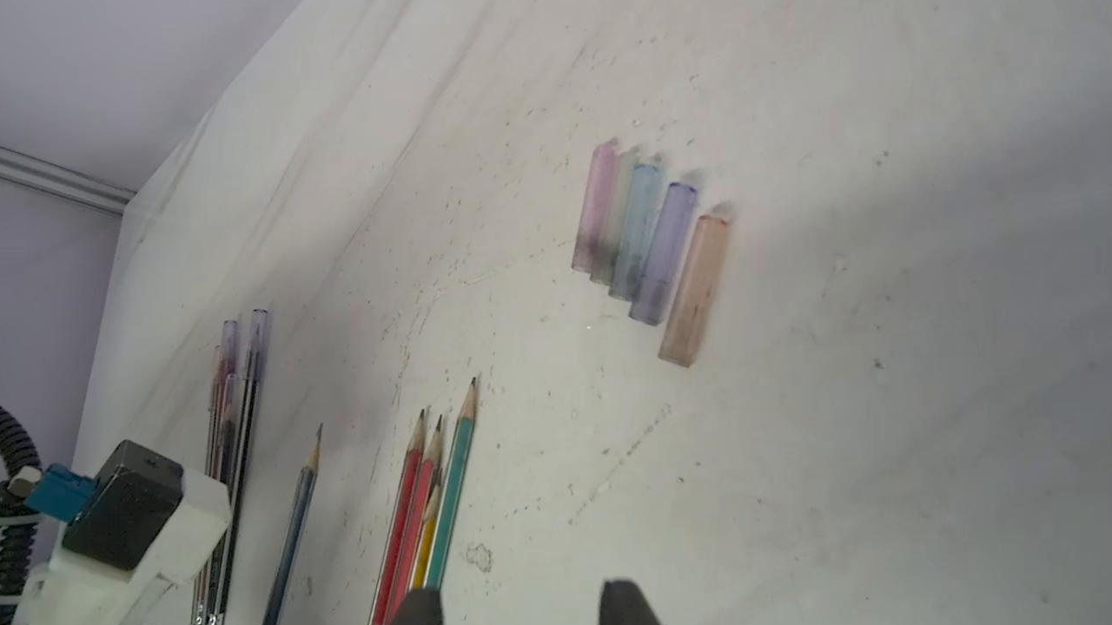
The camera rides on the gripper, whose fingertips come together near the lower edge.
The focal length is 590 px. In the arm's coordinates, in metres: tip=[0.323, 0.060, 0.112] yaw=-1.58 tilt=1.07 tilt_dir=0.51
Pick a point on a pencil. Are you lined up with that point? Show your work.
Pencil: pixel (468, 409)
Spot straight below the gripper: (756, 590)
Error right in the picture ≈ -0.113 m
Error up in the picture ≈ 0.061 m
Picture right, in the arm's axes = (cos(yaw), sin(yaw)) = (cos(-1.58), sin(-1.58)) = (-0.009, -1.000)
Picture up, in the arm's axes = (-sin(yaw), cos(yaw)) = (1.000, -0.009)
Move = error right · picture right + error up · picture up = -0.113 · (-0.009, -1.000) + 0.061 · (1.000, -0.009) = (0.062, 0.112) m
Target = tip + move = (0.323, 0.060) + (0.062, 0.112) = (0.385, 0.172) m
Distance to move = √(0.062² + 0.112²) = 0.128 m
Lined up (within 0.02 m)? 0.128 ≥ 0.02, so no
